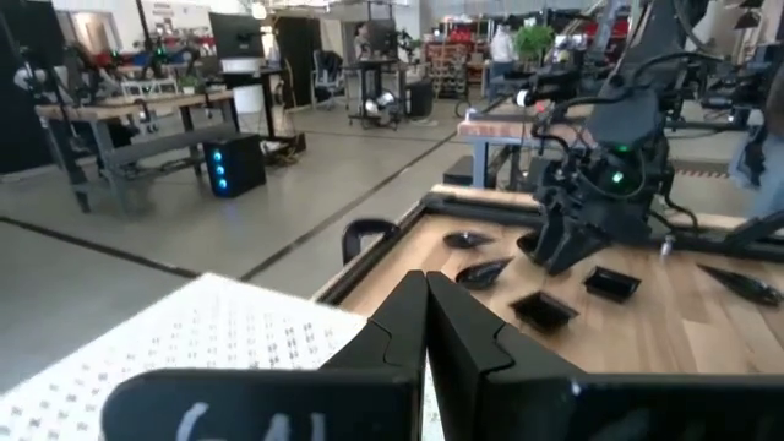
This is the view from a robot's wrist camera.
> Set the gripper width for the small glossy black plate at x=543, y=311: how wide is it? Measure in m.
0.059 metres
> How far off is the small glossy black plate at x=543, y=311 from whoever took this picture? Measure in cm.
49.6 centimetres
